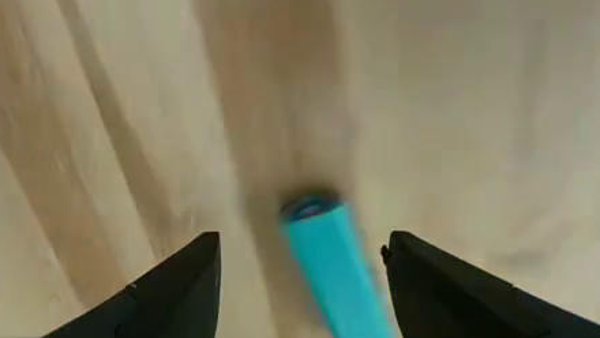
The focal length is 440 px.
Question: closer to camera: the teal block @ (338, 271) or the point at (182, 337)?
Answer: The point at (182, 337).

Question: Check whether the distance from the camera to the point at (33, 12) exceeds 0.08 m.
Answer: Yes.

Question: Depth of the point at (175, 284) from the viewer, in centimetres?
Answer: 7.3 cm.

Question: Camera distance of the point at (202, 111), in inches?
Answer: 5.8 in.

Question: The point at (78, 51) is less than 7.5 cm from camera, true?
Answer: No.

